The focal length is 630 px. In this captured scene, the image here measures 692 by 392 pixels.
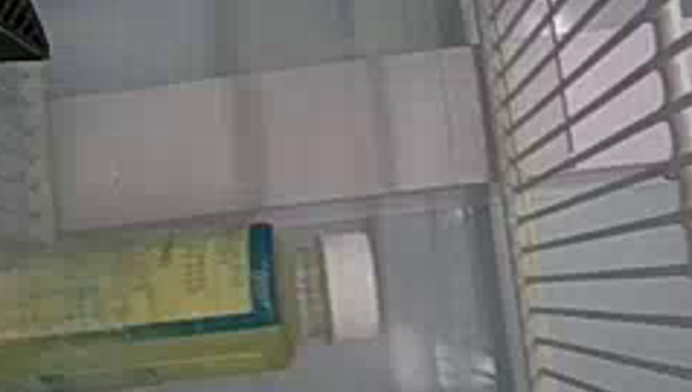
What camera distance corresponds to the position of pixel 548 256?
392 mm

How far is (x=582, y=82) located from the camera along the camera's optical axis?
0.380m

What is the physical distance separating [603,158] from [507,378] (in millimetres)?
143

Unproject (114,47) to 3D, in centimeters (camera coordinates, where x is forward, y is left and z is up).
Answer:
(40.0, 14.8, 9.5)

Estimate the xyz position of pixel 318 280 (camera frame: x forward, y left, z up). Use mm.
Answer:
(217, 10, -29)

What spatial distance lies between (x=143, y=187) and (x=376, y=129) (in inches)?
5.71

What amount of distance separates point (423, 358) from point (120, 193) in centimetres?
21.1

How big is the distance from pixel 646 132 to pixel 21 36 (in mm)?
349

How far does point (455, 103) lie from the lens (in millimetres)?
390

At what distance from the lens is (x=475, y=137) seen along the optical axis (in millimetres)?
388

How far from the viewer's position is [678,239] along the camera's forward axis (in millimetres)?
404

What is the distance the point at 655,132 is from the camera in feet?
1.288

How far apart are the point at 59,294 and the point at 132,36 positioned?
0.794ft

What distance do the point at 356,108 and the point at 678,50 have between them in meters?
0.204

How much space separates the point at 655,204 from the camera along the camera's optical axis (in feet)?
1.337

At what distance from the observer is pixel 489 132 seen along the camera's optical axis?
38.7 cm

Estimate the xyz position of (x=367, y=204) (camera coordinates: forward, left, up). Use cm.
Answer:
(38.7, -1.2, -0.6)

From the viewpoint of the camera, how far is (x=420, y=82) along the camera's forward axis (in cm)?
39.1
